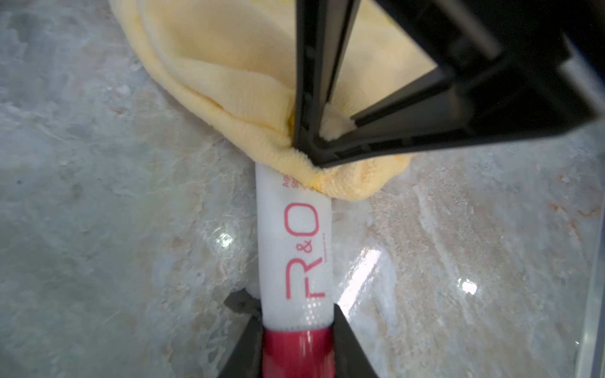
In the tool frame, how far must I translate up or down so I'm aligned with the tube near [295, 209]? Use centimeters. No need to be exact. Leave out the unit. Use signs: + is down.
-4
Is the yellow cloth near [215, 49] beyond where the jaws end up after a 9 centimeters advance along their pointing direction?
no
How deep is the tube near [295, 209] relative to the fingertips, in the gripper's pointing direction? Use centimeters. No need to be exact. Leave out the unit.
1
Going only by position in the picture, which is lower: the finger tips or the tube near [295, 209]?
the finger tips
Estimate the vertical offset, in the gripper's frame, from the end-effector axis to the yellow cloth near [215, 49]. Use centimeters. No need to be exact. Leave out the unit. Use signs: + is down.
-10
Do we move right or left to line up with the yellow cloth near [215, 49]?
left
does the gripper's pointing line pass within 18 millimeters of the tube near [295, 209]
no
